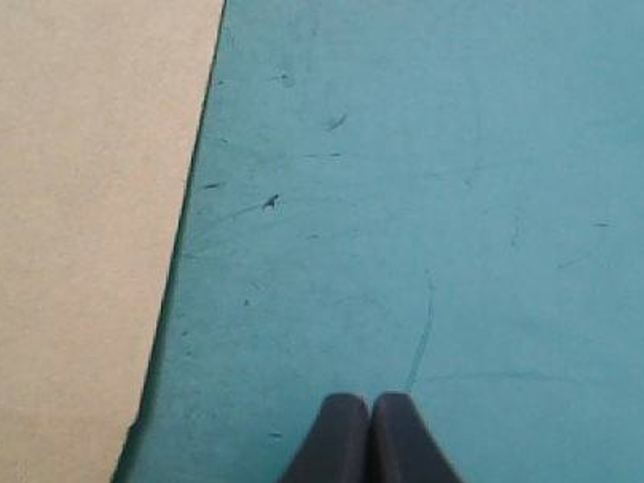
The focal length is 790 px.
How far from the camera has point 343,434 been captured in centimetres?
10.2

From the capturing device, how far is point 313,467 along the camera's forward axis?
0.094 m

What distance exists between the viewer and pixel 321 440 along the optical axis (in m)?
0.100

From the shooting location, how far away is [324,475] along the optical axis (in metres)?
0.092
